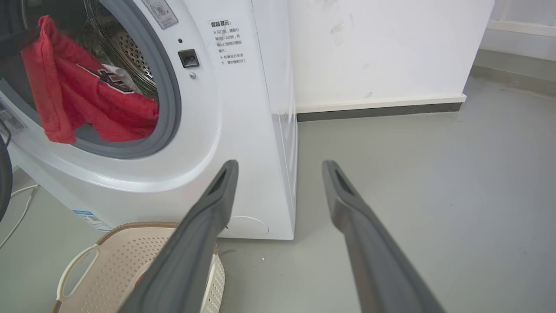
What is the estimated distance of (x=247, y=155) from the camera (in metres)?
0.360

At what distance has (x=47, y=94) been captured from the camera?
270mm

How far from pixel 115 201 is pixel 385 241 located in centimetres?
61.3

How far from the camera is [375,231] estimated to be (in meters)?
0.071

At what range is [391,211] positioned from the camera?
595mm

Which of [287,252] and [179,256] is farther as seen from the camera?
[287,252]

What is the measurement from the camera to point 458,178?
633 mm

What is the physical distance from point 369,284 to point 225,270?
1.861 feet

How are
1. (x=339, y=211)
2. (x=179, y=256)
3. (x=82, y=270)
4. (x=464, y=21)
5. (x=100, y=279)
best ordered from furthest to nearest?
(x=464, y=21)
(x=82, y=270)
(x=100, y=279)
(x=339, y=211)
(x=179, y=256)

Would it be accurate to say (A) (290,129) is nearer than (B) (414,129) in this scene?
Yes

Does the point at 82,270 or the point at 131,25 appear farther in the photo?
the point at 82,270

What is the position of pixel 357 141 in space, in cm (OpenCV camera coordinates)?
(32.0, -4.7, 84.1)

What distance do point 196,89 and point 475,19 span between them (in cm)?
94.3

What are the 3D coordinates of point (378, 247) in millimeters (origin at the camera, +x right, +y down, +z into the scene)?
(32, 29, 66)

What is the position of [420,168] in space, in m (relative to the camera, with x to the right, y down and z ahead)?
(0.473, 0.047, 0.688)

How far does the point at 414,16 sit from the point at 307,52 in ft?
1.215

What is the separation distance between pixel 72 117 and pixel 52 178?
0.282 meters

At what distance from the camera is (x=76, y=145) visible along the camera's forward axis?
41.5 centimetres

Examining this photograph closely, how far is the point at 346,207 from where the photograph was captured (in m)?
0.083

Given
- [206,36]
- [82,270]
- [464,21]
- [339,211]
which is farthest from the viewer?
[464,21]

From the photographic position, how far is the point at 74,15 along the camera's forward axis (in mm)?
514

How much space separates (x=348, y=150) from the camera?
0.811m

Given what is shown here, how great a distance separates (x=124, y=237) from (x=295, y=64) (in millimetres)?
793
